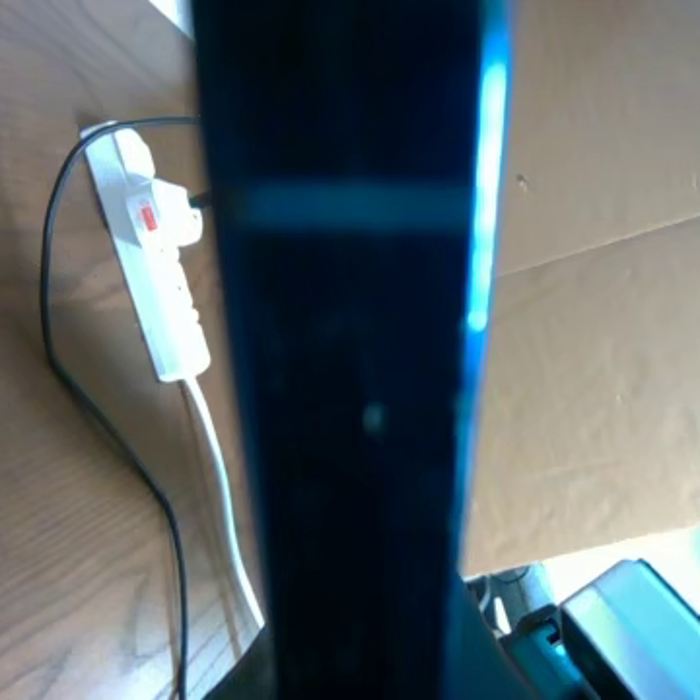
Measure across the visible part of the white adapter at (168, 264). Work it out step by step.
Physical size ~ 19.5 cm
Endpoints: (124, 131), (203, 369)
Apparent size = sqrt((203 - 124)**2 + (369 - 131)**2) = 251 px
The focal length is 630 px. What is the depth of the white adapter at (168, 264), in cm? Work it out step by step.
Depth = focal length * physical size / apparent size = 630 * 19.5 / 251 = 48.9 cm
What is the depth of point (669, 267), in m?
0.815
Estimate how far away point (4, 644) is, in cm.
29.1
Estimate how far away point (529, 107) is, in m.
0.813
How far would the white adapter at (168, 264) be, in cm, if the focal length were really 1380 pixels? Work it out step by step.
Depth = focal length * physical size / apparent size = 1380 * 19.5 / 251 = 107.2 cm
